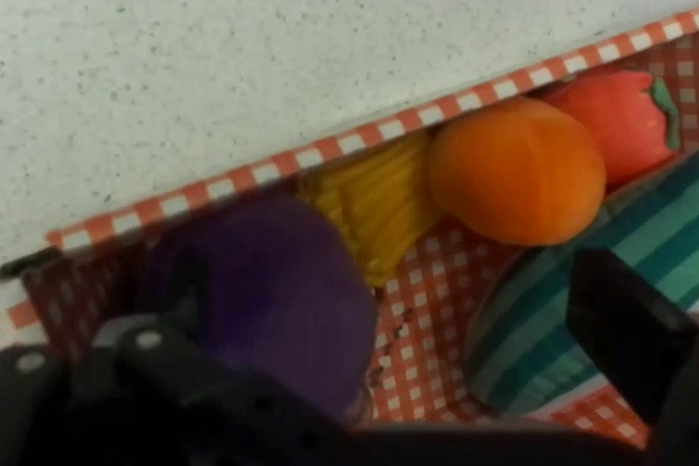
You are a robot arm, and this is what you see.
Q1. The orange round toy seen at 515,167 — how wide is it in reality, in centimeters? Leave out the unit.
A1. 5.5

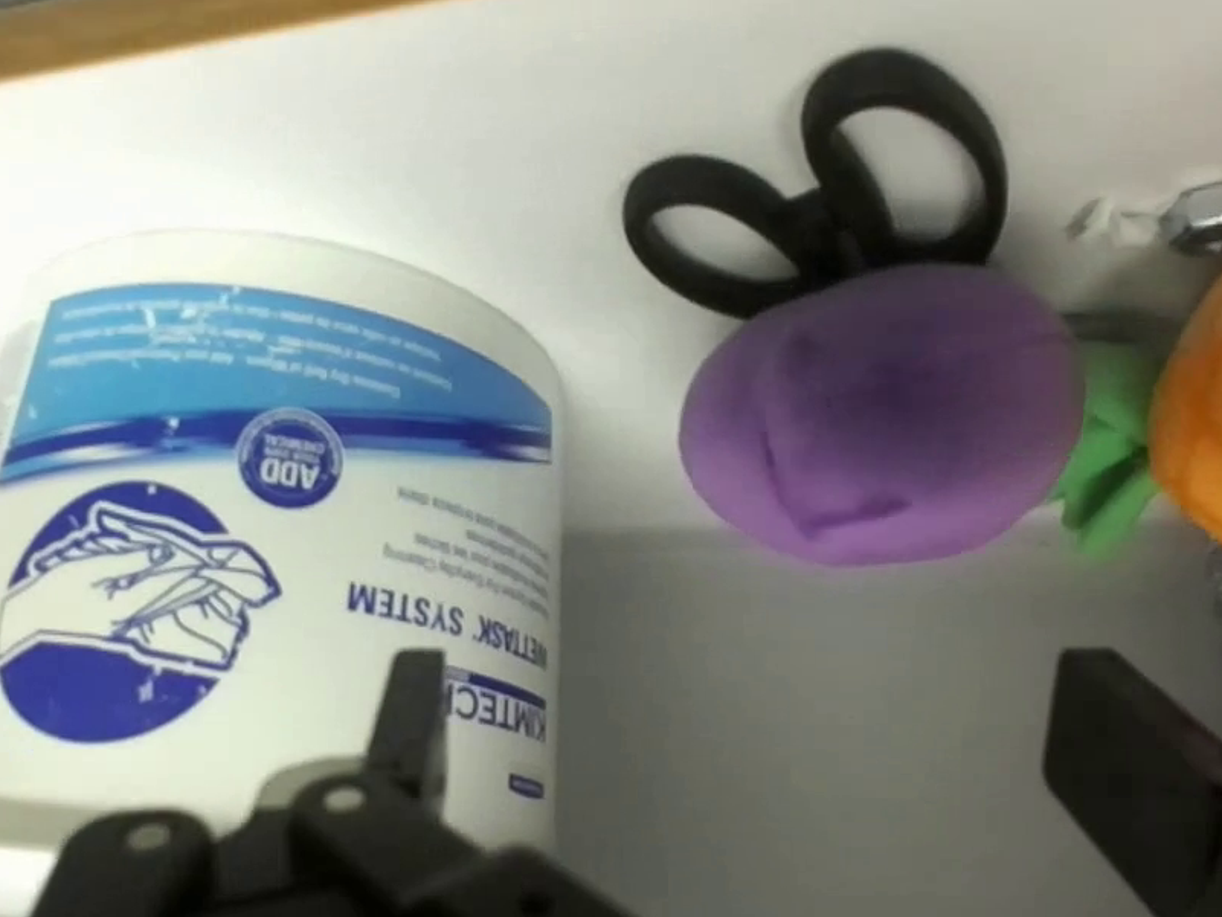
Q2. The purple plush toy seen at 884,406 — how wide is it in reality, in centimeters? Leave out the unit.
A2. 8.1

